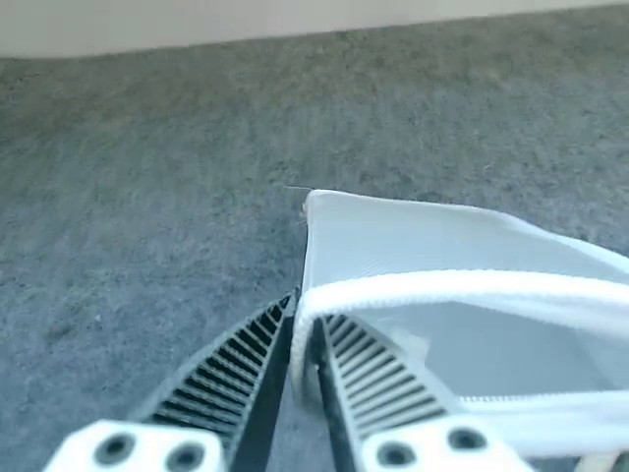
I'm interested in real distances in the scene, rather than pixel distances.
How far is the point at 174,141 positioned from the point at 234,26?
6.35 inches

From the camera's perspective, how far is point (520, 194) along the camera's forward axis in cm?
31.7

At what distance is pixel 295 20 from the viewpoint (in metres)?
0.468

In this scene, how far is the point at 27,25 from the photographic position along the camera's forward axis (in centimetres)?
48.5

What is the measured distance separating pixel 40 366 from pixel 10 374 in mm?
21

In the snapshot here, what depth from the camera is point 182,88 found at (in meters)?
0.452

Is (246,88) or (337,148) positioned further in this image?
(246,88)

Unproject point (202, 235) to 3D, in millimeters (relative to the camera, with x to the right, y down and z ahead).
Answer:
(-84, 0, 336)

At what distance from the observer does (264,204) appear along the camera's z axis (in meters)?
0.345

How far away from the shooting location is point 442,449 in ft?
0.233

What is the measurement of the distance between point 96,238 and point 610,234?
36.7 cm

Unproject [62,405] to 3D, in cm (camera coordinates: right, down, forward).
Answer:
(-15.5, 10.5, 27.5)

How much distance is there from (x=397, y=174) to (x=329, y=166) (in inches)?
2.16

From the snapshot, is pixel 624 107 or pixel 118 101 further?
pixel 118 101

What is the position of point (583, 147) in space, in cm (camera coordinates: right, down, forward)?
(20.1, -6.5, 33.3)

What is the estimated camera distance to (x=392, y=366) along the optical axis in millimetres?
98

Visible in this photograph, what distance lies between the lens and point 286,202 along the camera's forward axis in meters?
0.344

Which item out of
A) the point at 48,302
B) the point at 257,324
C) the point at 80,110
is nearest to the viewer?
the point at 257,324

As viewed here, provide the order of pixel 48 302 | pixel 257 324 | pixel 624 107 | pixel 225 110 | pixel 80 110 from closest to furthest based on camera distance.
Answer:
pixel 257 324 → pixel 48 302 → pixel 624 107 → pixel 225 110 → pixel 80 110

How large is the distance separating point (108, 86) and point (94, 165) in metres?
0.122

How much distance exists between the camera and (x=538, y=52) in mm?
406

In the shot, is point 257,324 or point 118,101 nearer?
point 257,324

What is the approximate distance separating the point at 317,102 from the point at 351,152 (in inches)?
2.96
